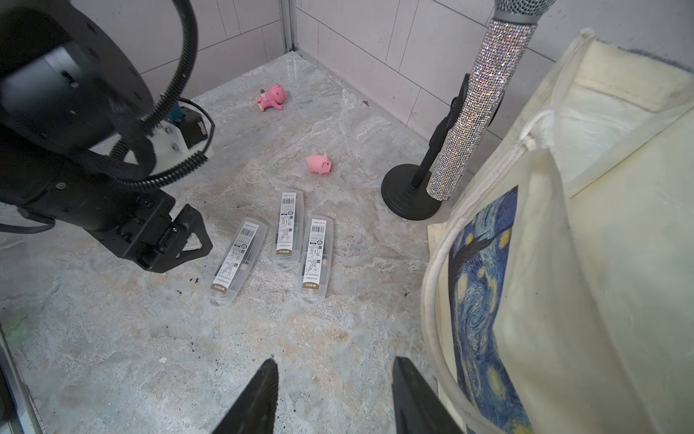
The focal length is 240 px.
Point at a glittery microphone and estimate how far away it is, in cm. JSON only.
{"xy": [512, 28], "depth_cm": 21.2}
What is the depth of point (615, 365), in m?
0.098
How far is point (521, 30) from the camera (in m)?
0.212
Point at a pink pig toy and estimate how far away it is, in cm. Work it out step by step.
Pixel: (273, 98)
Endpoints: (257, 104), (286, 94)
Size in pixels = √((286 − 257)² + (104 − 94)²) = 31 px
Real size ≈ 6.8 cm
Distance from the camera = focal length × real size ÷ size in pixels = 240 × 6.8 ÷ 31 = 52.6 cm
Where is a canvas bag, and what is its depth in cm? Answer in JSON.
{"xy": [596, 315], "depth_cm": 10.3}
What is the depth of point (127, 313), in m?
0.345
